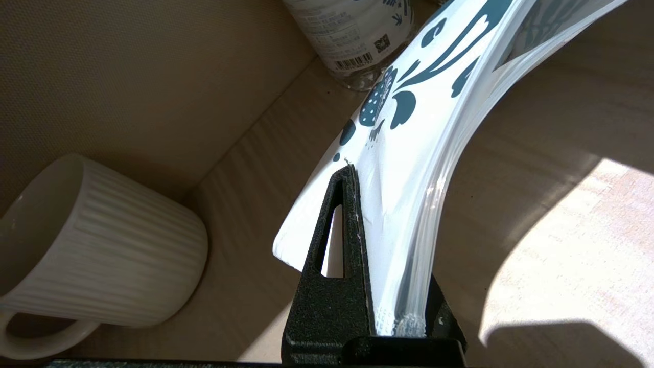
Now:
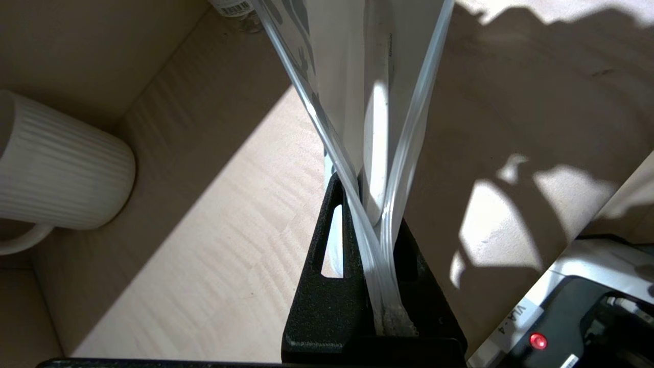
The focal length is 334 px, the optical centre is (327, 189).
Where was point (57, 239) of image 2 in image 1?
[104, 336]
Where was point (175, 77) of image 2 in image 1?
[263, 140]
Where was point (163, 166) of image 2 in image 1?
[242, 251]
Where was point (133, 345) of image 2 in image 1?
out of view
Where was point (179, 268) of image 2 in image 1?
out of view
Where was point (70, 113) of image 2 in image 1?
[141, 178]
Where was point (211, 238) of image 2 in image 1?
out of view
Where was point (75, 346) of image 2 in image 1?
out of view
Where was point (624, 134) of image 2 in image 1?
out of view
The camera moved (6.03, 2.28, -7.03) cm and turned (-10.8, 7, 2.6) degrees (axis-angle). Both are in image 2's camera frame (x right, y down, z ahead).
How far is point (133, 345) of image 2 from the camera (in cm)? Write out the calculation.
Match in image 1: out of view, so can't triangulate
Depth ≈ 24.8 cm
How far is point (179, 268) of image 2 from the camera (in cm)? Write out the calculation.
Match in image 1: out of view, so can't triangulate
Depth ≈ 25.4 cm
